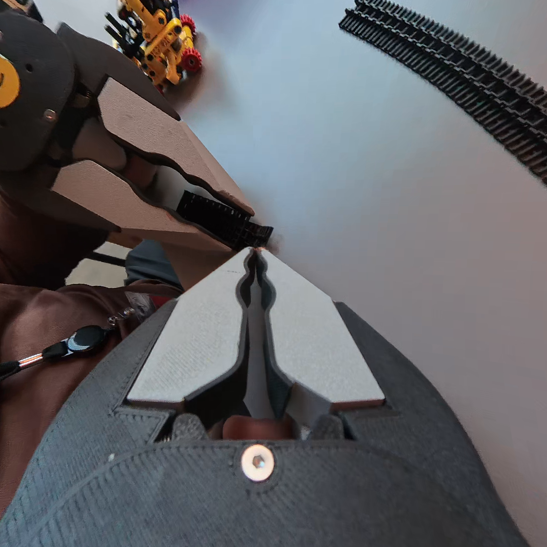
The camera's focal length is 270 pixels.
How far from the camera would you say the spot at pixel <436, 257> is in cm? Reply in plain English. The spot at pixel <436, 257> sits about 12.1 centimeters away.
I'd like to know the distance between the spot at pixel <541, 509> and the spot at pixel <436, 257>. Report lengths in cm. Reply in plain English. About 8.8 centimeters, straight-line.
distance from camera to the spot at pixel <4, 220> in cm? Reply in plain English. The camera is 28.6 centimeters from the spot at pixel <4, 220>.
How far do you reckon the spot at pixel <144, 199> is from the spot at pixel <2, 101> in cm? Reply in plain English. Straight line: 8.0 centimeters.
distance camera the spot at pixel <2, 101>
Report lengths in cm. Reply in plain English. 12.8 centimeters or so.
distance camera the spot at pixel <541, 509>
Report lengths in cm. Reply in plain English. About 9.0 centimeters from the camera.
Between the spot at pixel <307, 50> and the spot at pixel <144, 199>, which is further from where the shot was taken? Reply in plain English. The spot at pixel <307, 50>.
